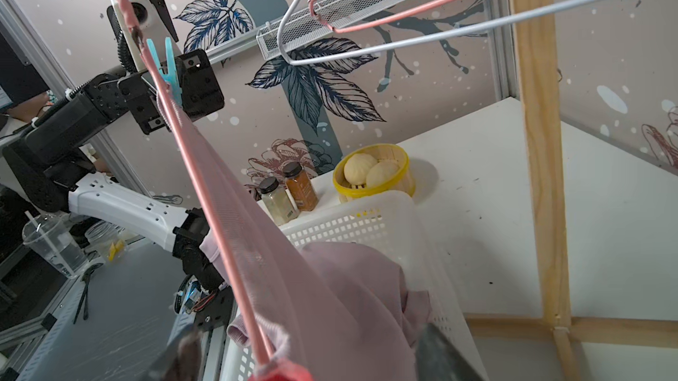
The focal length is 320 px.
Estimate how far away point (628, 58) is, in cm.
53.1
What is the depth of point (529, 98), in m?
0.260
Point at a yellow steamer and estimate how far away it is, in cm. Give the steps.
Location: (373, 172)
Edges: (333, 175), (409, 168)
Size in the image = sqrt((409 - 333)^2 + (175 - 168)^2) = 76 px
Actual size ≈ 16.9 cm
Distance from the camera = focal length * actual size / size in the image = 320 * 16.9 / 76 = 71.2 cm
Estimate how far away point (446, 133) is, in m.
0.783
